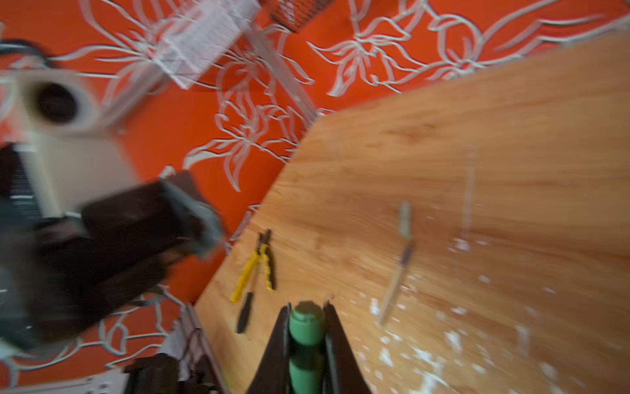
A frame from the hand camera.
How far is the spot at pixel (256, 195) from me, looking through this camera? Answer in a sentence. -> The depth is 76.3 cm.
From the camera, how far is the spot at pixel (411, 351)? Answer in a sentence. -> It's about 25.8 cm away.
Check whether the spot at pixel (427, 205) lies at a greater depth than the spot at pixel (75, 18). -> no
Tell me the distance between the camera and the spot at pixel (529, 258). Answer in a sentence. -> Its depth is about 24.1 cm.
